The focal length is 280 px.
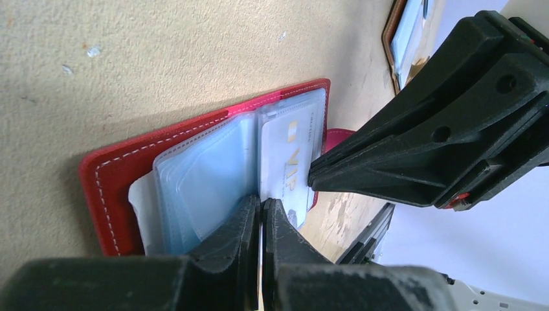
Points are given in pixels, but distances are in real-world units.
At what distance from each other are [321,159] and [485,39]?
103 mm

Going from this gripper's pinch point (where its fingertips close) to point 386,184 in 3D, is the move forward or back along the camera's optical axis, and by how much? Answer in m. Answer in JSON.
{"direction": "forward", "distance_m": 0.028}

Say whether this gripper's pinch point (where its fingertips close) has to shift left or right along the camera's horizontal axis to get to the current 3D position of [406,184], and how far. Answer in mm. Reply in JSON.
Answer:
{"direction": "right", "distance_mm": 88}

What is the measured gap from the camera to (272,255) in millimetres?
74

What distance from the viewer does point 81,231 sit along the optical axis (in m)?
0.08

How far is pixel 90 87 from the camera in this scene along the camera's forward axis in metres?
0.07

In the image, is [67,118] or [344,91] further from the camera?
[344,91]

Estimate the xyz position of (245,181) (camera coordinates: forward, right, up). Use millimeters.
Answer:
(135, -16, -12)

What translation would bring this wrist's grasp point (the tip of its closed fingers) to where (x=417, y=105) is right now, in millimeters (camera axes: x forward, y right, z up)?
(2, 83, 52)

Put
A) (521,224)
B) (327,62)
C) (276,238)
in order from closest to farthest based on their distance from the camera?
1. (276,238)
2. (327,62)
3. (521,224)

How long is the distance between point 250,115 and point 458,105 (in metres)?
0.10

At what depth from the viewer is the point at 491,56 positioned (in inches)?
5.37

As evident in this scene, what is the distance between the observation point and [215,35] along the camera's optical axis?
10.6 centimetres

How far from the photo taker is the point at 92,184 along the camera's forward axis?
0.08 meters

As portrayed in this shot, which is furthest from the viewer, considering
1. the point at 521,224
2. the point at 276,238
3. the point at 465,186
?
the point at 521,224

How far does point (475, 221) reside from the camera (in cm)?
64.1

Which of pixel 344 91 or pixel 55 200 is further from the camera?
pixel 344 91

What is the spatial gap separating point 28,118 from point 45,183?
17 millimetres

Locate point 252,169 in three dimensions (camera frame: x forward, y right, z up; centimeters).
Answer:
(13.7, -1.3, -0.6)

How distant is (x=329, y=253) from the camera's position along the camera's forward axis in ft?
1.10

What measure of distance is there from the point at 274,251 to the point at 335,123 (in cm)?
17.4

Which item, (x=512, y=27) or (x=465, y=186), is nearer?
(x=512, y=27)

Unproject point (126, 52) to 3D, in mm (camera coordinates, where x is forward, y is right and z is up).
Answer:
(80, -44, 30)

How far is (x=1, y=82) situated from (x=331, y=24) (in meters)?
0.17

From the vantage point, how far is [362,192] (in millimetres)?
180

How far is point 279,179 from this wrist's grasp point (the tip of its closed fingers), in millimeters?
16

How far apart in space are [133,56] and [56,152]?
3.4 centimetres
